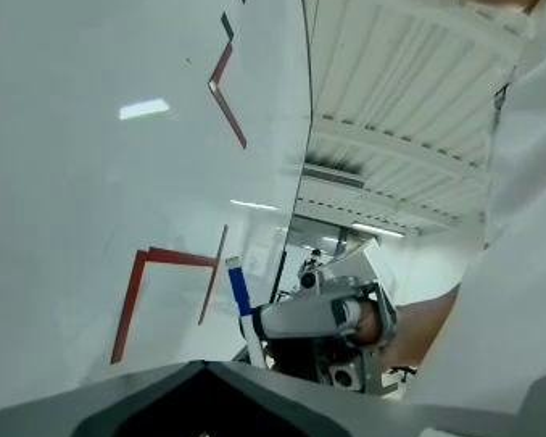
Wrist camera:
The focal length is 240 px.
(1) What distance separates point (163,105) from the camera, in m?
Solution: 0.13 m.
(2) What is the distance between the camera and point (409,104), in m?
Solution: 2.46 m.
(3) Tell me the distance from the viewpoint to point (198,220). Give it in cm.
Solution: 21 cm.
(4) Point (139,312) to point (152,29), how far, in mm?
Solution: 179 mm.
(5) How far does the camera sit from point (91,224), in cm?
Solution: 9 cm.
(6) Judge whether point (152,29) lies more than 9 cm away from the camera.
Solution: Yep.
